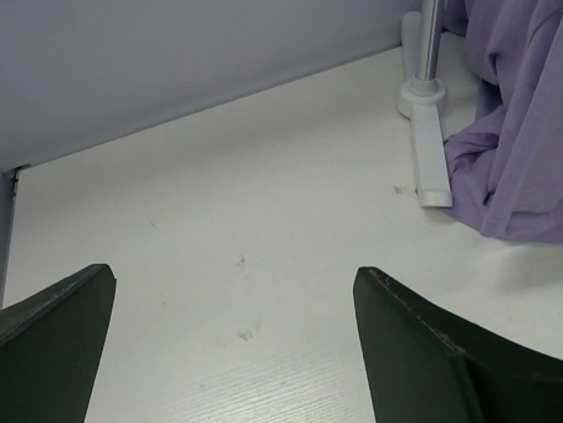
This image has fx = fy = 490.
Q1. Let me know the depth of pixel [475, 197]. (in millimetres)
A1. 501

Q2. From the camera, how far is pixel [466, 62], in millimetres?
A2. 667

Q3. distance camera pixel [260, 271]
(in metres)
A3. 0.516

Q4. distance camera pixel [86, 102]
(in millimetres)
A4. 686

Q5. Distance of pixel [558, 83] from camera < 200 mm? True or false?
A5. false

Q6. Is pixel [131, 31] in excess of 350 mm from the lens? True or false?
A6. true

